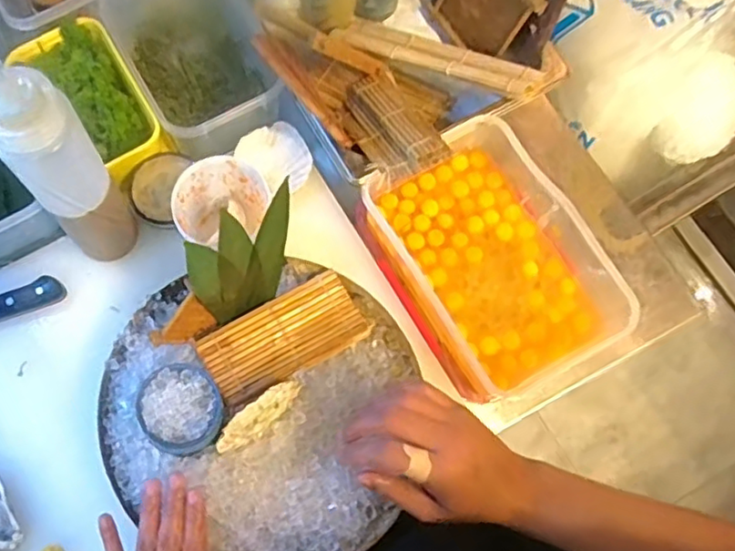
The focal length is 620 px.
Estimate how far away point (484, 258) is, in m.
0.566
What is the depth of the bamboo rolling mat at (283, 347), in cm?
54.5
